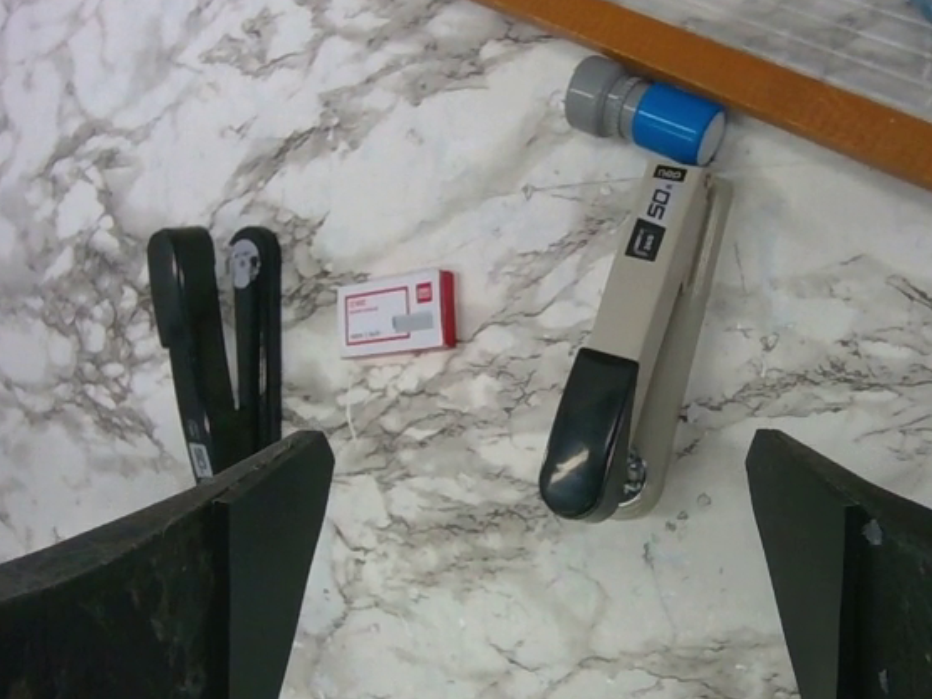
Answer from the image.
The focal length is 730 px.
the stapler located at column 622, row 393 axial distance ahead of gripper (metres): 0.081
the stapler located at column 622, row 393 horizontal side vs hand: right
